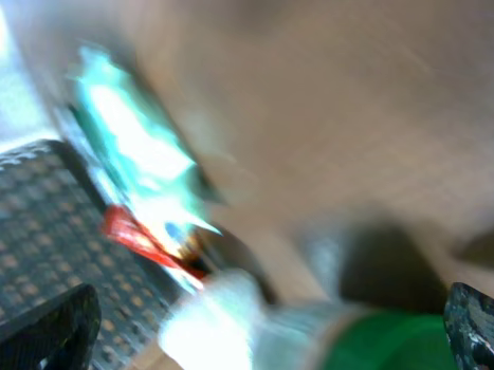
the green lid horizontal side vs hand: right
